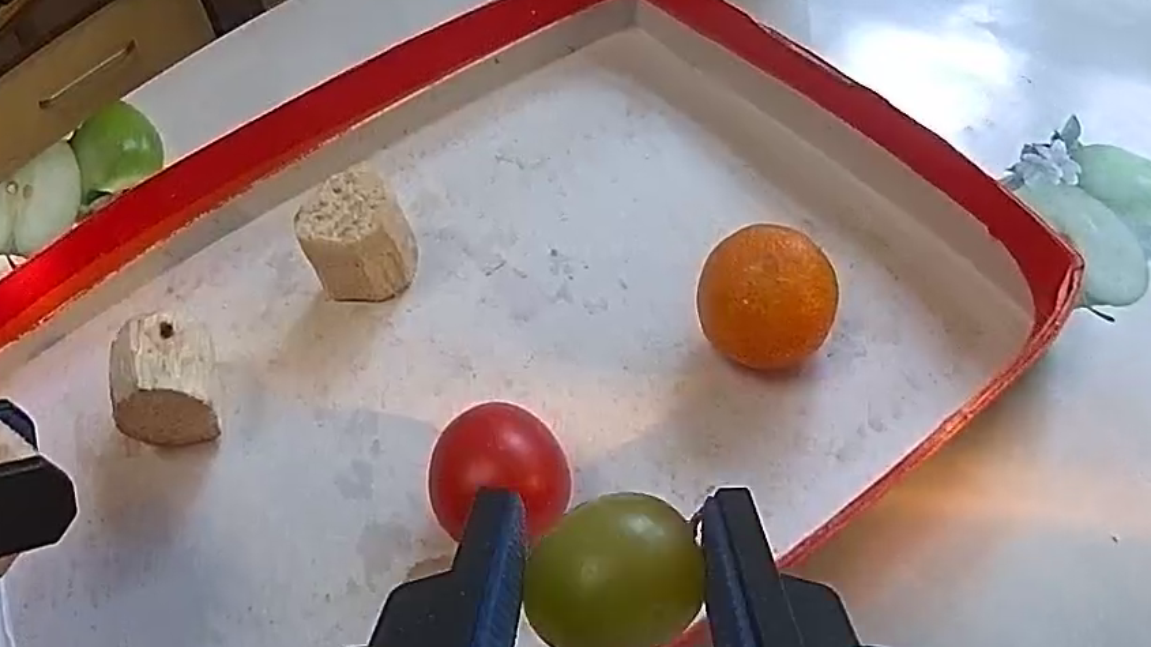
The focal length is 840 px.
Which side of the red tomato at (497, 443), right or left from the camera's view, can a gripper come in from sideways with no risk of bumping the orange at (770, 289)?
=> left
With pixel x growing to the right, is the x of the orange at (770, 289) minus the x of the red tomato at (497, 443) negative or positive?
=> positive
